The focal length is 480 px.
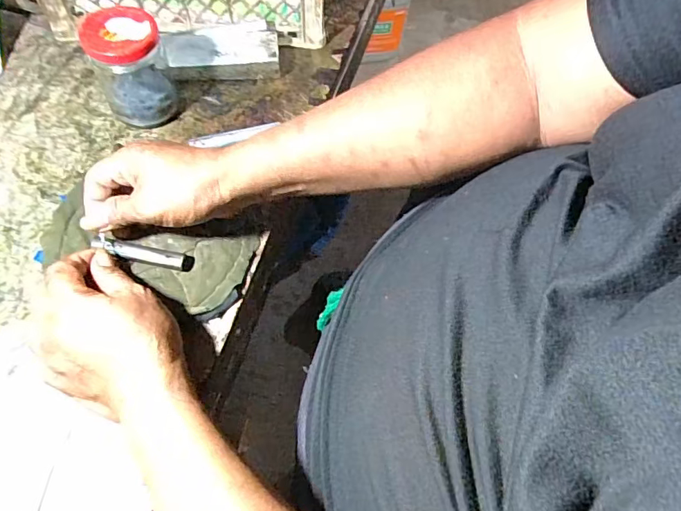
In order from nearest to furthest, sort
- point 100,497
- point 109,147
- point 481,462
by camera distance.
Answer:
point 481,462 < point 100,497 < point 109,147

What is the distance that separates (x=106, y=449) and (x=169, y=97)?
32.2cm

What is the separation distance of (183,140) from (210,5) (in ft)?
0.53

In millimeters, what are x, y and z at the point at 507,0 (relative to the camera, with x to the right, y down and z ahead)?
(524, -799, 1505)

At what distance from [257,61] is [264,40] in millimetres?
28

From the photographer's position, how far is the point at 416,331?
265 millimetres

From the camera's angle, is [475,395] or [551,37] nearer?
[475,395]

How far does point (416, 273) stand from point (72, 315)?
9.05 inches

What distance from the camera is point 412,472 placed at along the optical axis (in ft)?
0.79

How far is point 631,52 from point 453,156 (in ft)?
0.40

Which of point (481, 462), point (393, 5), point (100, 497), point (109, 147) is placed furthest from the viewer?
point (393, 5)

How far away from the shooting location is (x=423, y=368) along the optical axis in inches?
9.82

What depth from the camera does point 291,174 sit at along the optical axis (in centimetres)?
36.1

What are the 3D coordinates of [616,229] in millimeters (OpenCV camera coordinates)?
(122, -11, 212)

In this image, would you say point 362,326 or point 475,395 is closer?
point 475,395

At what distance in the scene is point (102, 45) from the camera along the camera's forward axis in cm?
40.7

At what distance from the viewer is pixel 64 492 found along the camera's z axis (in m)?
0.32

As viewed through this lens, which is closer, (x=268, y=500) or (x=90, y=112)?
(x=268, y=500)

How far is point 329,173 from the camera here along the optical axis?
0.36 meters

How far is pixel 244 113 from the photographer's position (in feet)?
1.65

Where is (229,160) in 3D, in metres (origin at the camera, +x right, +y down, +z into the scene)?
(-0.083, -0.071, 0.360)

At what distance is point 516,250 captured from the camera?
25.2 cm

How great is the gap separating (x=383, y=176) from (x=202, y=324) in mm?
184
